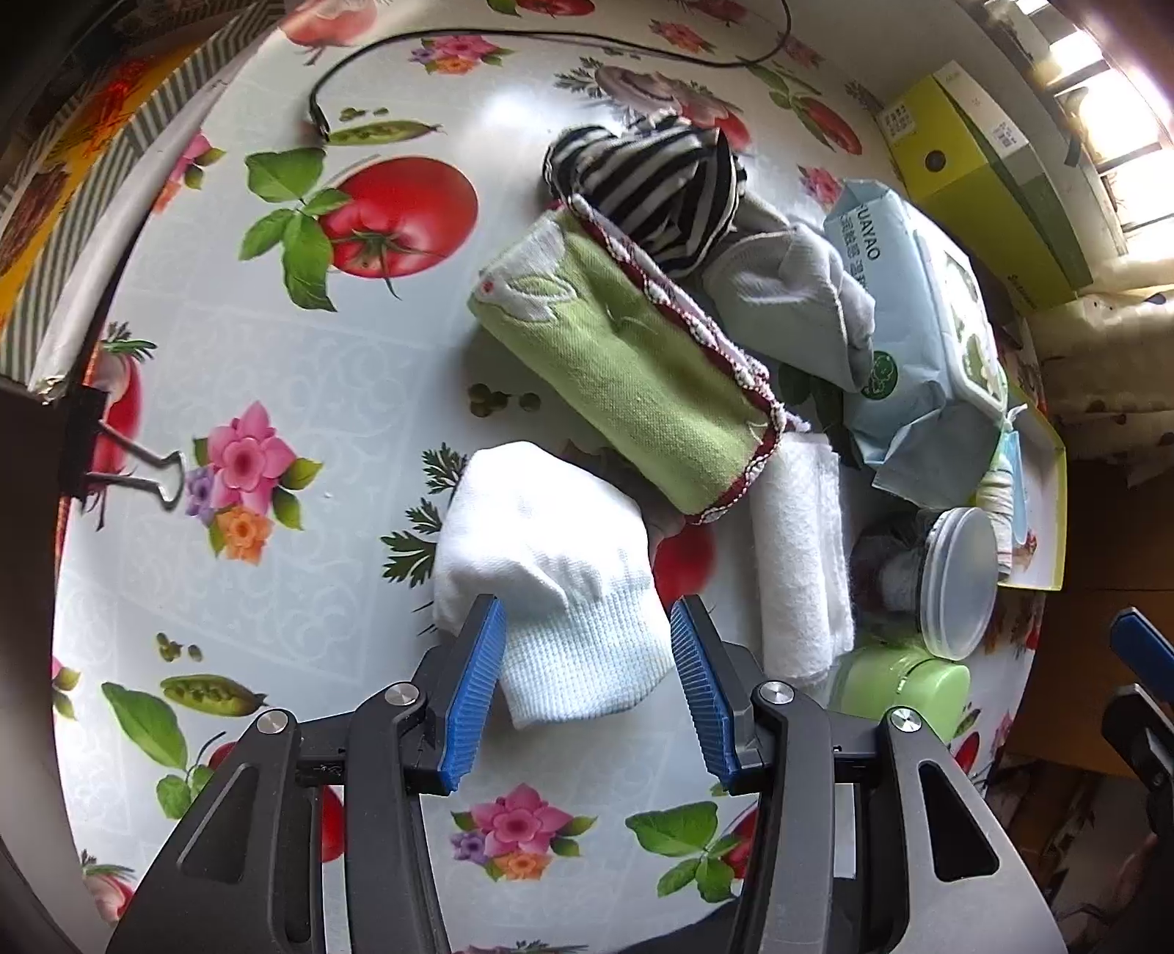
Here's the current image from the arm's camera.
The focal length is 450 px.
If I drag the white knitted sock @ 540,534 straight toward the wipes pack, which way does it move in the image, right or left?
Right
To bring the wipes pack into the middle of the view after focusing on the white knitted sock @ 540,534, should I tell the operator to pan right or left?
Right
